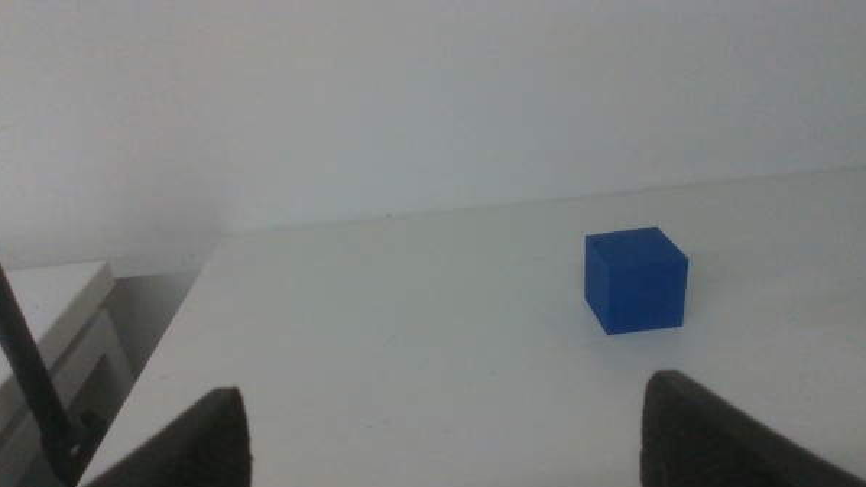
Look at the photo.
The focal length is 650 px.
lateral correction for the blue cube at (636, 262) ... 0.13 m to the right
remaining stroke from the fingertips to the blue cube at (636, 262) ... 0.29 m
